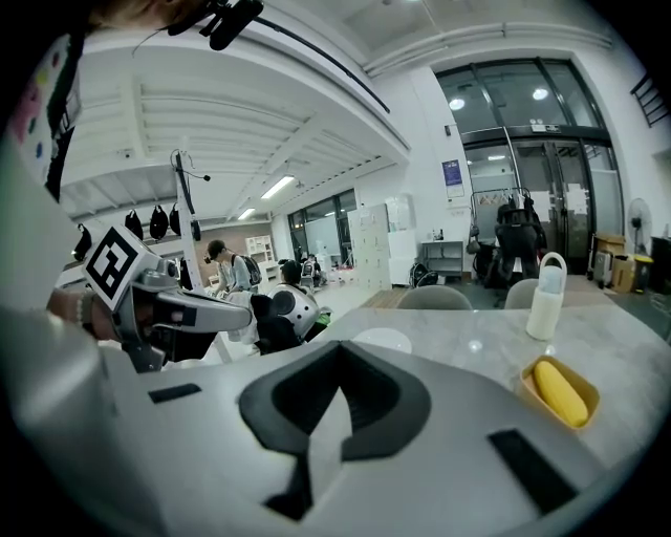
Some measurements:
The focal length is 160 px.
### Estimate how far from the lens the surface at x=376, y=284 is.
3.23 m.

### Could you estimate how far the surface at x=405, y=165 is from the camera?
2.71 m.

### Estimate the distance that separates the surface at x=390, y=207 and the surface at x=432, y=259.
1.25 m.

### What is the depth value of the surface at x=288, y=277?
1.32 m.

### How big is the depth gap between the surface at x=390, y=207 and the surface at x=426, y=295?
2.26 m.

### how far the surface at x=289, y=158 from the surface at x=405, y=165
2.20 m.

